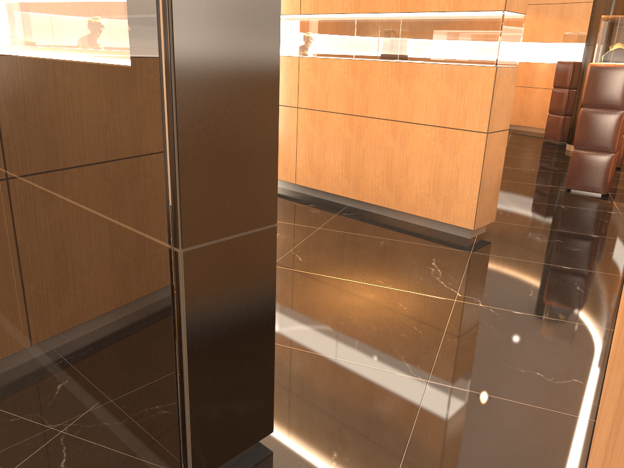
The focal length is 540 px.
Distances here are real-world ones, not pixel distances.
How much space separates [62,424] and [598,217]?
18.1 feet

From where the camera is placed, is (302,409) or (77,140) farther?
(302,409)

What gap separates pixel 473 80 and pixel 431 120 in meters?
0.49

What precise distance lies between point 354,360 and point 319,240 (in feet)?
6.11

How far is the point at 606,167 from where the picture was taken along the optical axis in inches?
247

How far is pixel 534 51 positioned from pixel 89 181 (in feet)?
39.5

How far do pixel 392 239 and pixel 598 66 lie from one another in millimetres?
3495

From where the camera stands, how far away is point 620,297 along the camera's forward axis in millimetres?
3687

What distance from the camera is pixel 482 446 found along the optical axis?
2.22 metres

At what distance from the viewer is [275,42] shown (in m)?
1.69

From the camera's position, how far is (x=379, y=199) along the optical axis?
5261mm

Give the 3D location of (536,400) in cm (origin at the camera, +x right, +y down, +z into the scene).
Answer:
(105, 78, 254)

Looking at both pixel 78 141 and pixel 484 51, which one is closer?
pixel 78 141

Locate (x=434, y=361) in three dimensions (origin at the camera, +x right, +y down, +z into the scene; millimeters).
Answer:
(641, 667, 2823)

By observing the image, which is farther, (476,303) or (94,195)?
(476,303)

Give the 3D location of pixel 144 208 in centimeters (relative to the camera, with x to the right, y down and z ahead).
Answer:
(-47, -7, 150)

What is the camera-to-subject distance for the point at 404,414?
2398mm

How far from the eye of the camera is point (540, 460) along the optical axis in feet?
7.07

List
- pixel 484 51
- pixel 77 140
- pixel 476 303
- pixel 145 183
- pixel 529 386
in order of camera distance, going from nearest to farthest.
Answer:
pixel 77 140 < pixel 145 183 < pixel 529 386 < pixel 476 303 < pixel 484 51

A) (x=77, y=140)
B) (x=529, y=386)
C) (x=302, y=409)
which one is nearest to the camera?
(x=77, y=140)

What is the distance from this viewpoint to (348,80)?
520 cm

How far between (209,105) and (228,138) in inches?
4.7

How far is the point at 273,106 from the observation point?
1747 mm
